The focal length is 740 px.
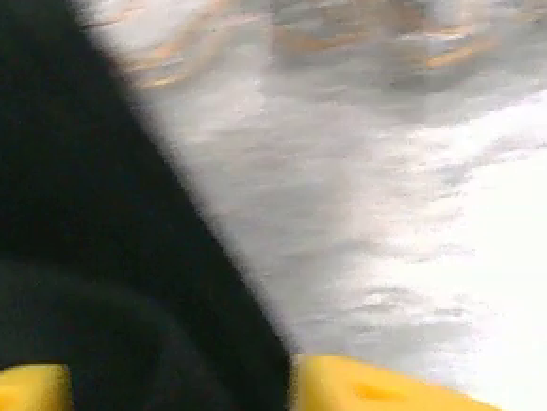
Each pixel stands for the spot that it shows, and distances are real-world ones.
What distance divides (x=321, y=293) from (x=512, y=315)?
3.5 centimetres

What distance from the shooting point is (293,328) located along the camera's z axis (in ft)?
0.490

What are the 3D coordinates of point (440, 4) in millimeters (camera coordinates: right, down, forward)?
(30, -36, 133)

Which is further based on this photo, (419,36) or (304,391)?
(419,36)

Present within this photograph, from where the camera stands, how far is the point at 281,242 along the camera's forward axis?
14.6cm

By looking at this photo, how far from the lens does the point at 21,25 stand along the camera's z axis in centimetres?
13.6

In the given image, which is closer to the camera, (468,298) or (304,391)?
(304,391)

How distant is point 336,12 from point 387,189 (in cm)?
3.4

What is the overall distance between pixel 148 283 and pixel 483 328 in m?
0.064

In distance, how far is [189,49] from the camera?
13.9 centimetres

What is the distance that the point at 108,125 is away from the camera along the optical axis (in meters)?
0.142

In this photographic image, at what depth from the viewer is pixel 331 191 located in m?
0.143

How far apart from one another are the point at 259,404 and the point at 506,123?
0.071 meters

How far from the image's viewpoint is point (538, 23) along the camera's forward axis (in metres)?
0.133

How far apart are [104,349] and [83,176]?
0.112 ft

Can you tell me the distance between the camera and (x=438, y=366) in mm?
149

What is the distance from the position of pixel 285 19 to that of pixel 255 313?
5.7cm

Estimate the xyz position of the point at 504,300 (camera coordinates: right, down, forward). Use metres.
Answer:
(0.042, 0.017, 0.145)

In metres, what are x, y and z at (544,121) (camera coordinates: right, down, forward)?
(0.048, -0.015, 0.137)

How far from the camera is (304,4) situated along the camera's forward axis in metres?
0.135
